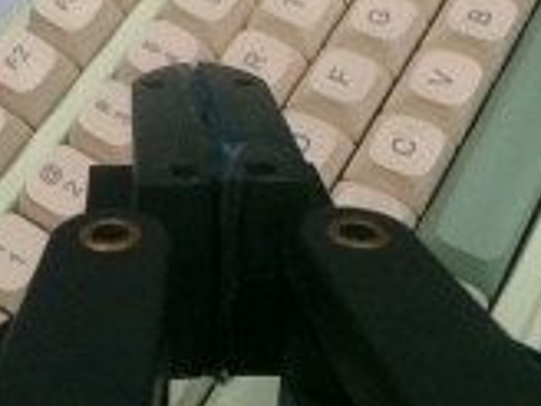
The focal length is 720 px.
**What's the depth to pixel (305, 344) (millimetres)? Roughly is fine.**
85 millimetres.

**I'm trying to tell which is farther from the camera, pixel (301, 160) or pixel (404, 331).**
Pixel (301, 160).

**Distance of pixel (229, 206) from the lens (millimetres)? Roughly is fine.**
86 millimetres.

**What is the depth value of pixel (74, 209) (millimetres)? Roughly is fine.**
143 millimetres.

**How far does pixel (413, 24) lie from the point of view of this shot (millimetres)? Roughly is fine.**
166 millimetres.

